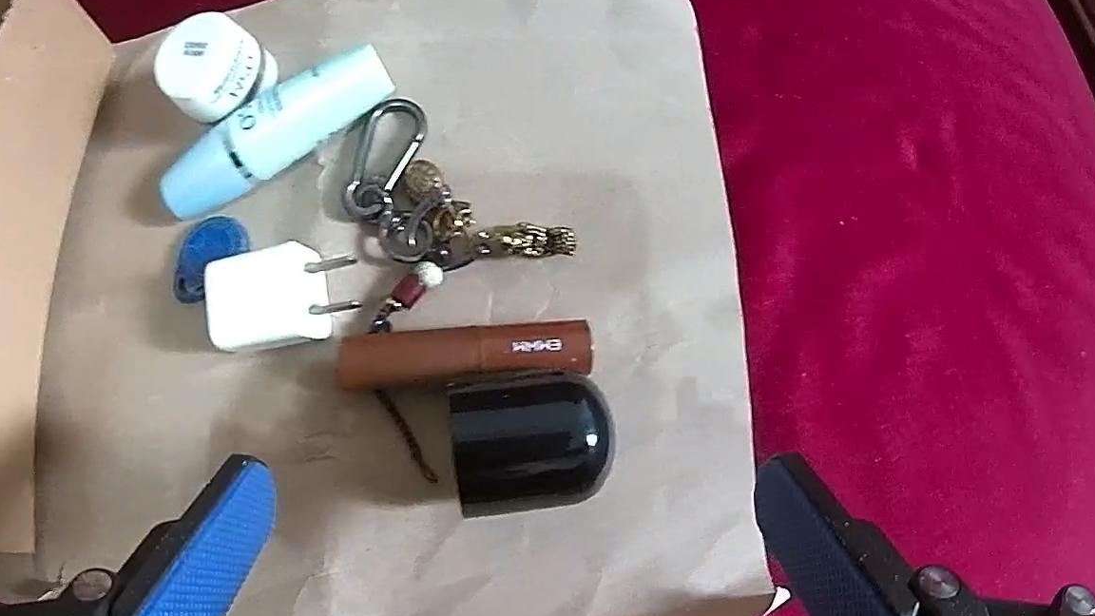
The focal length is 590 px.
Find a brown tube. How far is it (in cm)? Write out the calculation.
Location: (469, 352)
Edge pixels: (337, 363), (592, 345)
Span in the image = √((592 - 337)² + (363 - 345)²) = 256 px
Physical span ≈ 7.2 cm
Distance = focal length × physical span / span in the image = 590 × 7.2 / 256 = 16.6 cm
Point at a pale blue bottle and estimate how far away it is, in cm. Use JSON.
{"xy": [278, 144], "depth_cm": 17.5}
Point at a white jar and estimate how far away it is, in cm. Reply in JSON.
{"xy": [208, 64], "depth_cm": 16.5}
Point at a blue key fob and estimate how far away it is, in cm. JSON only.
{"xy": [208, 243], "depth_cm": 17.9}
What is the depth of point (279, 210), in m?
0.185
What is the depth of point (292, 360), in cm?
17.0
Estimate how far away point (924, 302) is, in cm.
18.4
